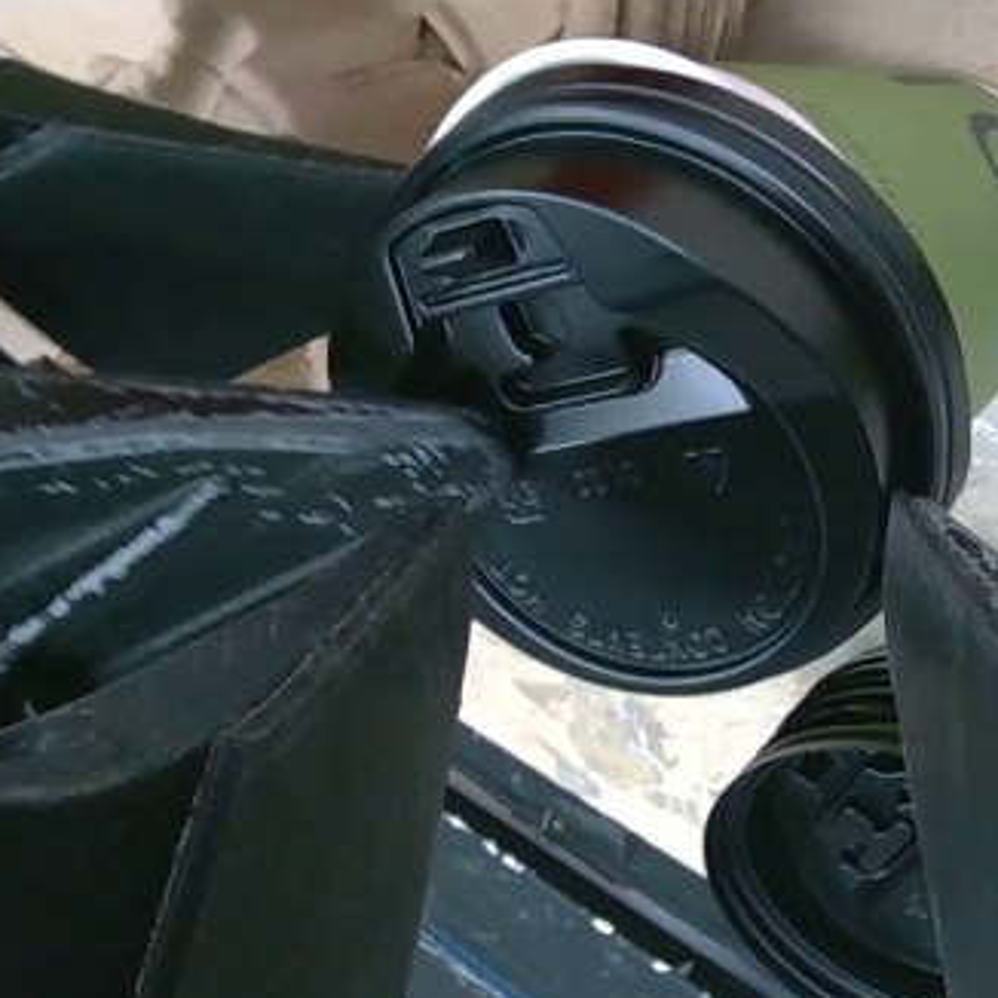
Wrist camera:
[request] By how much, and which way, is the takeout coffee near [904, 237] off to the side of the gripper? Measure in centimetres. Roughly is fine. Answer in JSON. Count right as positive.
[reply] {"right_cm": 3}
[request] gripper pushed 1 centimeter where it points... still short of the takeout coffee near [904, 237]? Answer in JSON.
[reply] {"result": true}
